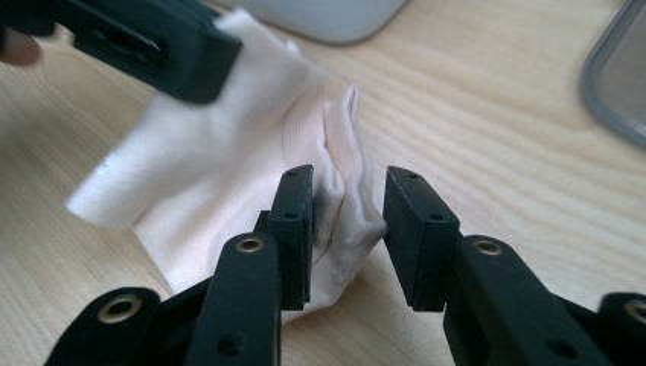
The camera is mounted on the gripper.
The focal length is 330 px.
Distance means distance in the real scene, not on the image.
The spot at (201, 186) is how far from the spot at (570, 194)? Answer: 13.6 cm.
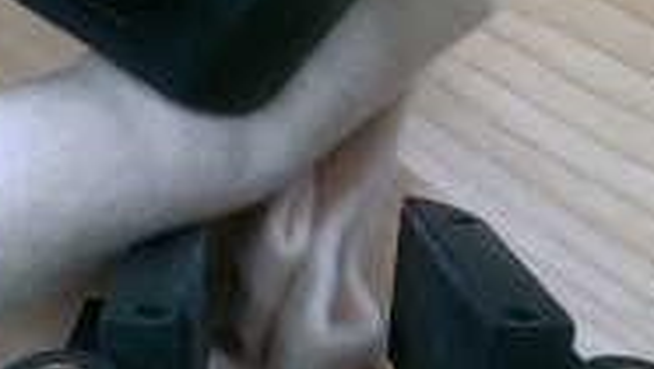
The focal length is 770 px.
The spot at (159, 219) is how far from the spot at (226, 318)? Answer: 1.9 cm.
